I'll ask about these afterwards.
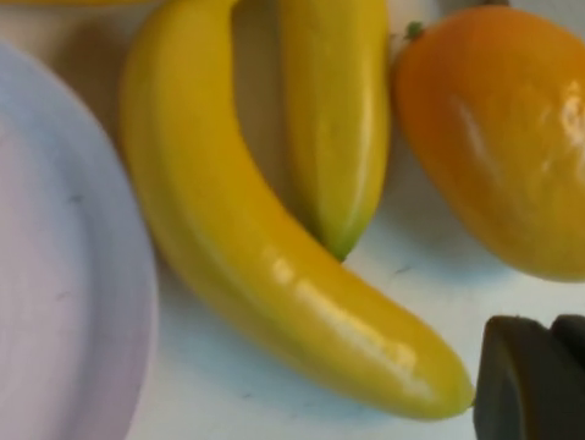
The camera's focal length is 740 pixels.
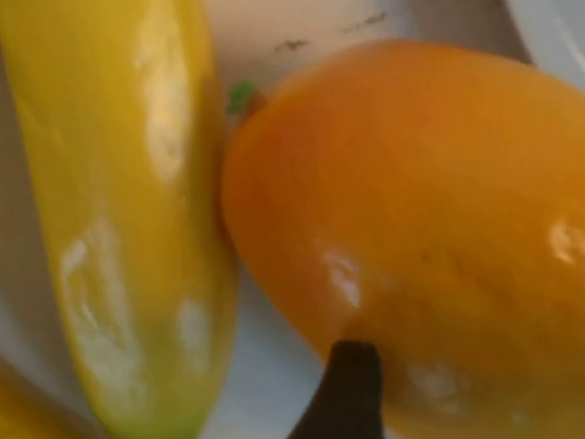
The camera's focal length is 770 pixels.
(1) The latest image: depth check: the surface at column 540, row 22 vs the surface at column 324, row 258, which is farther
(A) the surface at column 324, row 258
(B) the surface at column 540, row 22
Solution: B
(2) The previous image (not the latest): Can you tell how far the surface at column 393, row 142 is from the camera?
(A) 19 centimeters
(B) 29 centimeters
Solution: B
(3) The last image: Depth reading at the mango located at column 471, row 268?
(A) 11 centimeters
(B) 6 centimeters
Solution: A
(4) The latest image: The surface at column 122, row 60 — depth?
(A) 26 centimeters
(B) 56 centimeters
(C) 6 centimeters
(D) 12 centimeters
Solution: D
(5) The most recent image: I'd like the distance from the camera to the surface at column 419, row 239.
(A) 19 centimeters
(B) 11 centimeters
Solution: B
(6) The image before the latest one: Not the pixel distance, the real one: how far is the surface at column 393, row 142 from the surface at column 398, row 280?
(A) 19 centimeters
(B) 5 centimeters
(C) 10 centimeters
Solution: B
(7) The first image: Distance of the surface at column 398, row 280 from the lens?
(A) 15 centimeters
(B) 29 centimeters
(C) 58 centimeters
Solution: B
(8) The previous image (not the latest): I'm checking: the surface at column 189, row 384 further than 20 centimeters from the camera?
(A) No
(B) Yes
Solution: B
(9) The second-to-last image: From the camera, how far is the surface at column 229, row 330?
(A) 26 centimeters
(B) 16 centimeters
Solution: A
